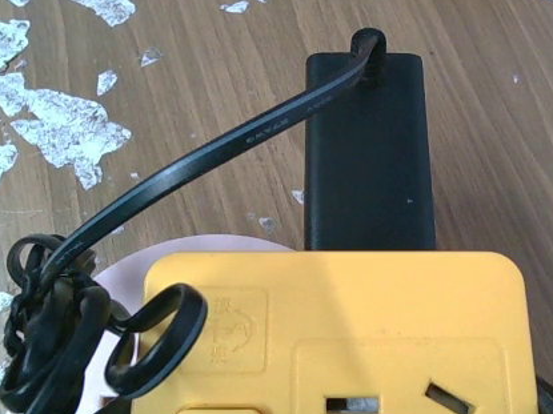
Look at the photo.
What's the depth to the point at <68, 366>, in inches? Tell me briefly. The distance from the camera to the point at <68, 366> is 2.8 in.
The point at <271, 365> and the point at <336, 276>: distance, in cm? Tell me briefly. The 3D distance between the point at <271, 365> and the point at <336, 276> comes to 1.6 cm.
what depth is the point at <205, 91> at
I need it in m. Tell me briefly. Relative to the camera, the point at <205, 91> sits at a depth of 0.198 m.
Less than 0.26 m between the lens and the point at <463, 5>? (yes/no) yes
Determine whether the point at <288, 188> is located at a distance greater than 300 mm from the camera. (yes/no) no
